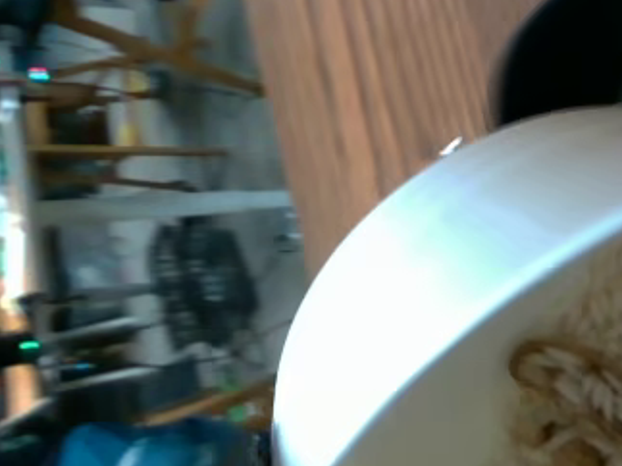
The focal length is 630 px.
The 3D distance between the spot at (x=85, y=22) and the spot at (x=39, y=314) comes to 0.8 m.
The image puts the spot at (x=85, y=22) at a depth of 1.5 m.
Of the pair the spot at (x=201, y=116) and the spot at (x=39, y=314), the one farther out is the spot at (x=201, y=116).
In camera coordinates, the spot at (x=64, y=72) has a depth of 1.9 m.
In camera coordinates, the spot at (x=176, y=166) has a depth of 2.5 m.
A string stretched from the spot at (x=230, y=249) to the spot at (x=201, y=116) would measure 0.6 m.
